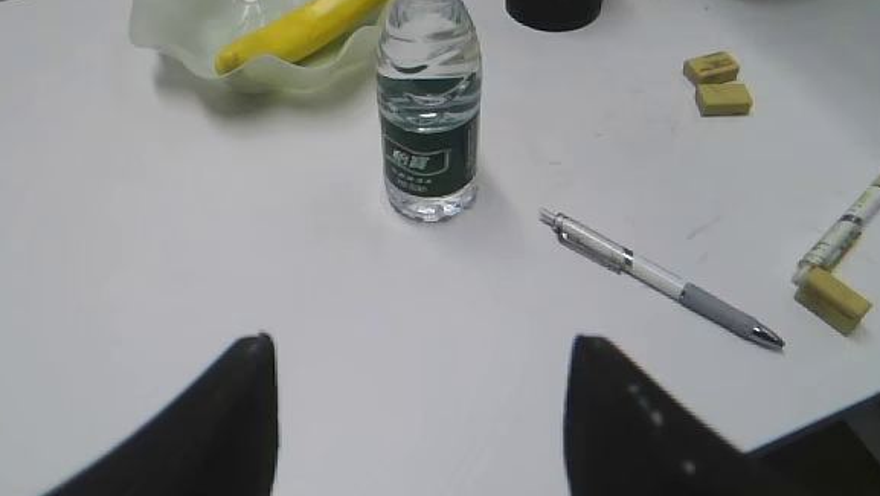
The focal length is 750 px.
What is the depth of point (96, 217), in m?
0.47
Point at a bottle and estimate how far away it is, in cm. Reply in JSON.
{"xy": [427, 55], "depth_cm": 37.2}
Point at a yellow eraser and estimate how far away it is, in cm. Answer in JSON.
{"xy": [824, 295], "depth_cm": 39.4}
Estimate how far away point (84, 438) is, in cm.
37.2
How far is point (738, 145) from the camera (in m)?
0.49
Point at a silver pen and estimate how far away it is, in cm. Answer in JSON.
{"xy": [574, 234], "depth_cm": 43.9}
